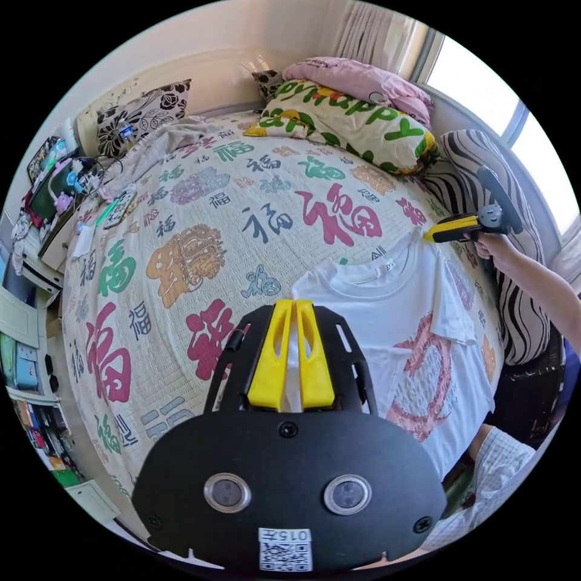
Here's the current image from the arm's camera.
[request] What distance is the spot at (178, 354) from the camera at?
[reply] about 27.7 cm
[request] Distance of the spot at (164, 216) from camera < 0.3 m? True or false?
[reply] false
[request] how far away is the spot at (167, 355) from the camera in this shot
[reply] about 27.3 cm
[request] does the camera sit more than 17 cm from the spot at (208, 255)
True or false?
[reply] true
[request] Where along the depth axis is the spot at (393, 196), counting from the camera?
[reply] about 51.6 cm
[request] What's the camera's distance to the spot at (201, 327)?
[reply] about 29.9 cm
